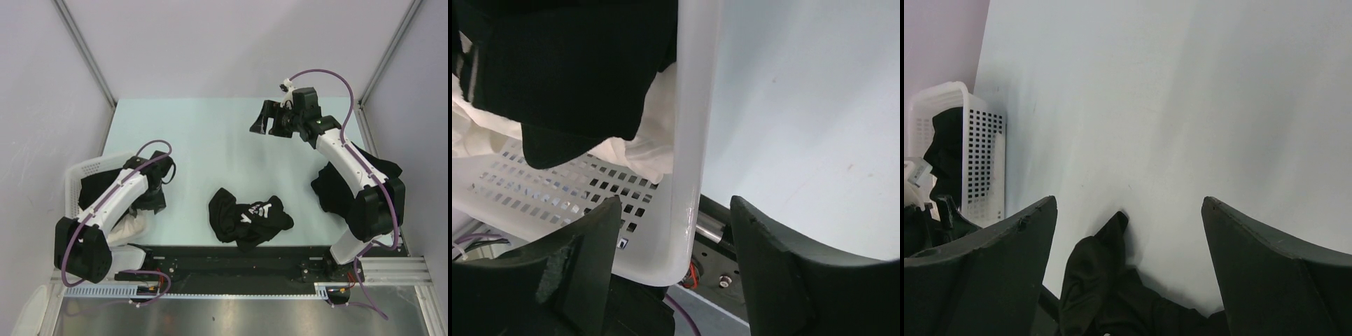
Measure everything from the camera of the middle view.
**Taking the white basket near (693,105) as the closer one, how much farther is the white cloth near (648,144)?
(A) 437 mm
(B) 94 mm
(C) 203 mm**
(B) 94 mm

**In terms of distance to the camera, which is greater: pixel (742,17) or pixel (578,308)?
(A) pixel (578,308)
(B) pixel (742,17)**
(B) pixel (742,17)

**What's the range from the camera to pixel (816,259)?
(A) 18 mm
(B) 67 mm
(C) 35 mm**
(B) 67 mm

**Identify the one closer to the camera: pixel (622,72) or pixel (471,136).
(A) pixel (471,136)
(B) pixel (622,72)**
(B) pixel (622,72)

